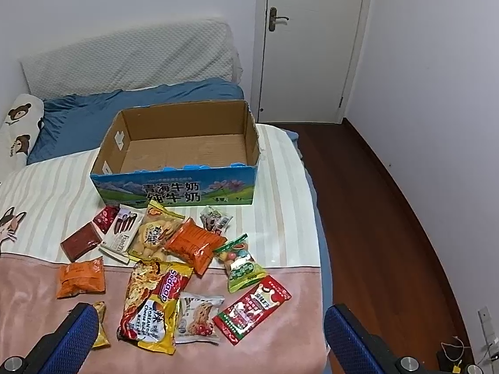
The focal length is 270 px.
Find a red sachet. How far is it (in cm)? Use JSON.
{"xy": [253, 309], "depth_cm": 43.8}
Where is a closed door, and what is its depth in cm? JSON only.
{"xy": [315, 16], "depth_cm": 131.8}
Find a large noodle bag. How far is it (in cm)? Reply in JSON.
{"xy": [154, 307], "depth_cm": 42.7}
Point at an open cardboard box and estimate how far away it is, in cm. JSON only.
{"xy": [176, 188], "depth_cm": 50.6}
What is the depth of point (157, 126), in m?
0.633
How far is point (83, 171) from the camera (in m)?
0.612
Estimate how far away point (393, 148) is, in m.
1.514
